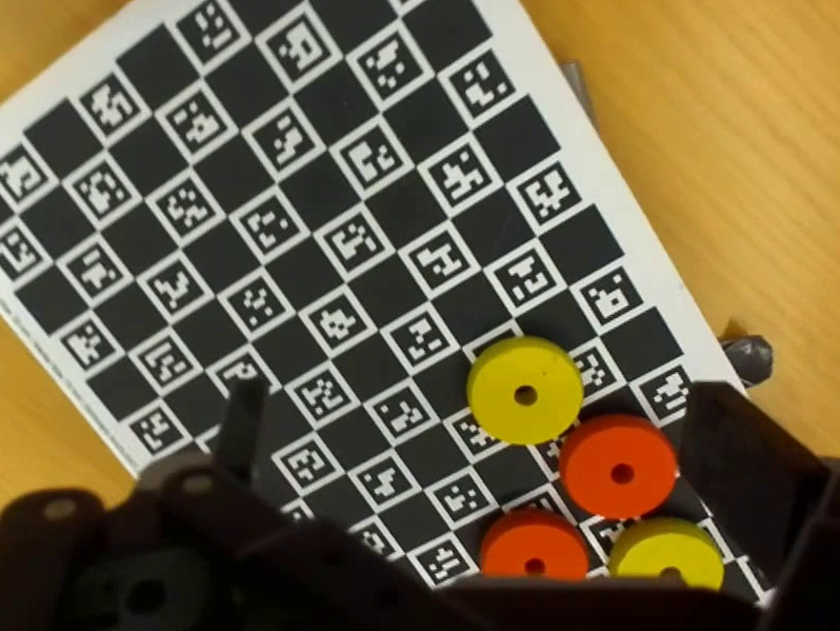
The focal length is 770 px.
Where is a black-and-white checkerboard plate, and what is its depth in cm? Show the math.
Position in the image: (291, 194)
Opposite edges: (136, 472), (584, 115)
Apparent size = sqrt((584 - 136)^2 + (472 - 115)^2) = 573 px
Physical size: about 19.8 cm
Depth = focal length * physical size / apparent size = 770 * 19.8 / 573 = 26.6 cm
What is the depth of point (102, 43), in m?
0.24
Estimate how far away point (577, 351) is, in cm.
25.6
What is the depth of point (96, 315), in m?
0.27
